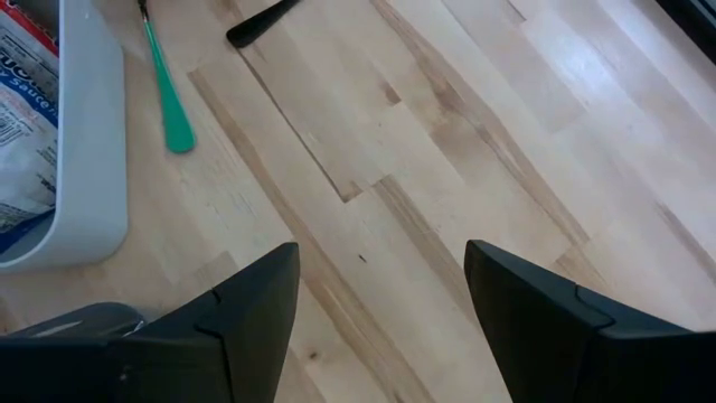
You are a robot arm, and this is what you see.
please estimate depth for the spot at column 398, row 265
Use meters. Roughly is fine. 0.27 m
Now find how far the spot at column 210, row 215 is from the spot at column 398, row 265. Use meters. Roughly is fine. 0.14 m
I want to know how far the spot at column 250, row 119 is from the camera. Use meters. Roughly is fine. 0.28 m
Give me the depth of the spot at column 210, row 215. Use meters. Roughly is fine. 0.26 m
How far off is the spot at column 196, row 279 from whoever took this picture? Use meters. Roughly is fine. 0.25 m
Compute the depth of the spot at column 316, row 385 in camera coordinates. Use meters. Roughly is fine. 0.24 m
